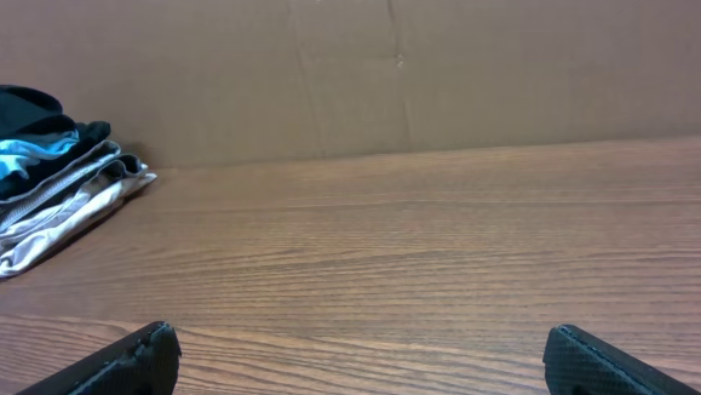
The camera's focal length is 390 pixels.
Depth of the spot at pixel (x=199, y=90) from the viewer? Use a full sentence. From the lens, the spot at pixel (x=199, y=90) is about 673 mm away.
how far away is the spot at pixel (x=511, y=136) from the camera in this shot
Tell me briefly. The depth at the spot at pixel (x=511, y=136) is 594 mm.
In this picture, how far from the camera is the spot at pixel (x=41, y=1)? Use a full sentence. Judging by eye, the spot at pixel (x=41, y=1) is 656 mm from the camera.
